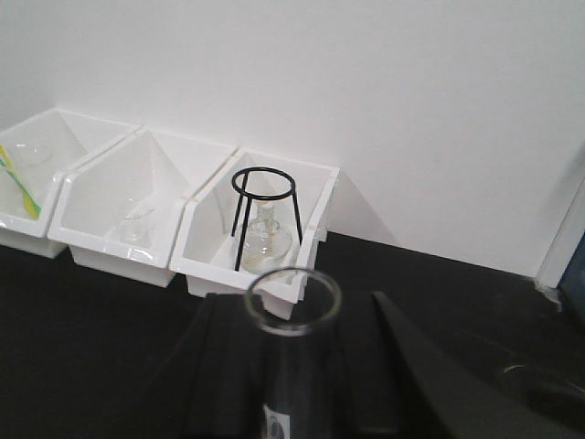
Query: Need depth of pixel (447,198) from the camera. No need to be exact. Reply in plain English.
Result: 65cm from the camera.
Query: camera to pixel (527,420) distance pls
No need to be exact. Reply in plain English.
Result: The depth is 7cm.
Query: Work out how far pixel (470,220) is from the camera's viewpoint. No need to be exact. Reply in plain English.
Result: Its depth is about 66cm.
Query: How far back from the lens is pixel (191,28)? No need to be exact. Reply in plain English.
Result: It's roughly 62cm from the lens.
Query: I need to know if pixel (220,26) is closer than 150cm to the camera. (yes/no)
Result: Yes.
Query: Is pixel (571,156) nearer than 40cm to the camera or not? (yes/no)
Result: No.
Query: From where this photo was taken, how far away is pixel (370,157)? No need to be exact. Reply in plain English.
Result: Approximately 65cm.
